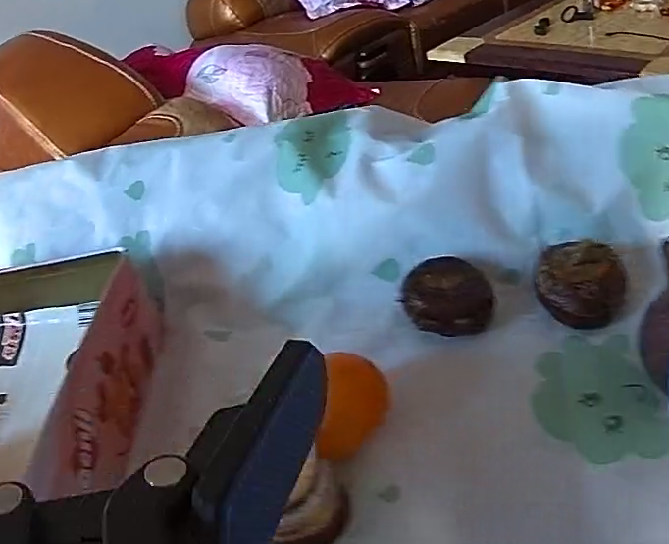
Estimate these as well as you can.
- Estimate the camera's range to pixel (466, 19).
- ~2.346m.
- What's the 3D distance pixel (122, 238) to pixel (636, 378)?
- ~0.273m.
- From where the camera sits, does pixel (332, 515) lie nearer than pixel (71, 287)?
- Yes.
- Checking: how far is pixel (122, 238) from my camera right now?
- ~0.333m.
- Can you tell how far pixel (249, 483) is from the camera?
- ~0.083m.
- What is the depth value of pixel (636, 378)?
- ~0.202m.
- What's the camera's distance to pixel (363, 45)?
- ~2.061m.
